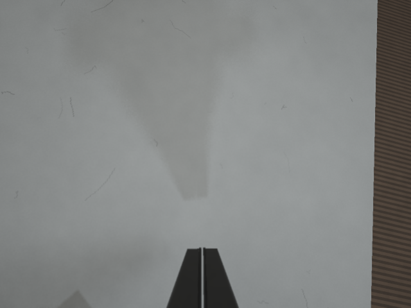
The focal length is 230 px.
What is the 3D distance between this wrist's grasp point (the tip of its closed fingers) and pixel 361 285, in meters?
0.10

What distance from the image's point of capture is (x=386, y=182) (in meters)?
1.21

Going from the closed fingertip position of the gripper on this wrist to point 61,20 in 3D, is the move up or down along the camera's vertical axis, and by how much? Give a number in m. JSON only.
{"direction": "up", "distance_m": 0.124}

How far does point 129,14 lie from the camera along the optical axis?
0.14 meters

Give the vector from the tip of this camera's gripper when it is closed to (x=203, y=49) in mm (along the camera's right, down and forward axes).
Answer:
(0, -110, 49)

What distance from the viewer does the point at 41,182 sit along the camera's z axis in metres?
0.12

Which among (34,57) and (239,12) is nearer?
(34,57)

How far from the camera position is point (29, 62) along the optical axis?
0.13m

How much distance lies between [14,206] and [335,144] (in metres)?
0.18

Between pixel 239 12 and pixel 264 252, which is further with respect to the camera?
pixel 239 12

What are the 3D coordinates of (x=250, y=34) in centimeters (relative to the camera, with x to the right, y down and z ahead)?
(3.0, -8.1, 15.5)

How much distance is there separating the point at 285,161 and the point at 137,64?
107 mm

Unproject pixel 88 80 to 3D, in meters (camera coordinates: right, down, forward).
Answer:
(-0.068, -0.042, 0.131)

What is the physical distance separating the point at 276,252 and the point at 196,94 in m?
0.10

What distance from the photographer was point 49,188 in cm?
11.5

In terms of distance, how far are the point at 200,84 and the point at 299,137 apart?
0.228 ft

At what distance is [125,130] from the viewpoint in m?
0.13

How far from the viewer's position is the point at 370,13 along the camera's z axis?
175 millimetres

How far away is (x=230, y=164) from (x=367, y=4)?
171mm

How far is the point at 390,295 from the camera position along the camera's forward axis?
107.1cm

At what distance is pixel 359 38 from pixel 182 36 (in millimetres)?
130

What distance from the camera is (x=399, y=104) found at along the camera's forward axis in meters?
1.34

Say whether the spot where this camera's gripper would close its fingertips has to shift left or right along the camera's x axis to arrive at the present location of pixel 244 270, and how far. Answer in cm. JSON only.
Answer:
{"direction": "right", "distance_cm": 2.2}

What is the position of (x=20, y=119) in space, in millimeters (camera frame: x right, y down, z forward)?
(-99, -19, 121)

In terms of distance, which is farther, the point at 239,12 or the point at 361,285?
the point at 239,12
